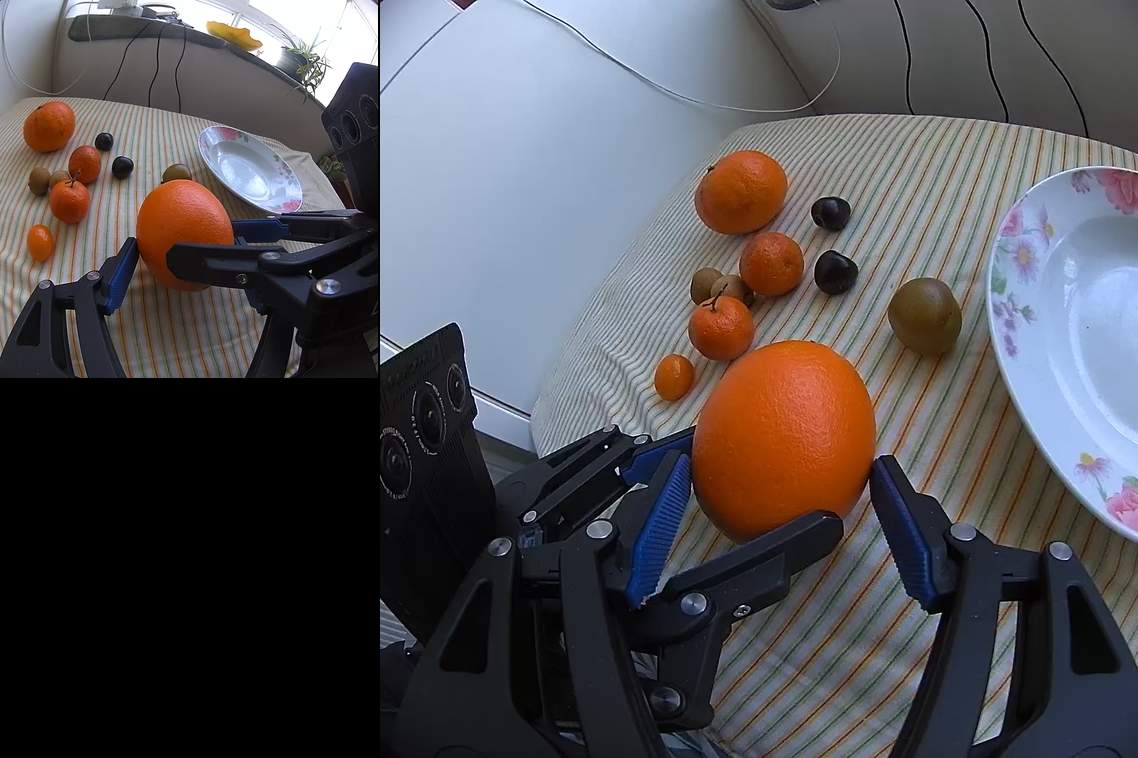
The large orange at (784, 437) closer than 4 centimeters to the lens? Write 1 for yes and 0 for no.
0
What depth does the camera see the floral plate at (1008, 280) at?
~11.2 centimeters
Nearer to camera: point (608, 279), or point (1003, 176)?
Point (1003, 176)
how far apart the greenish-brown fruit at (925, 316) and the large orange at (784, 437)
~8.0 centimeters
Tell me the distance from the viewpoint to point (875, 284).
~18.0 centimeters
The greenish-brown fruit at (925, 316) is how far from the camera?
~13.3 centimeters
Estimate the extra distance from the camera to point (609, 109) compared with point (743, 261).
~8.6 centimeters
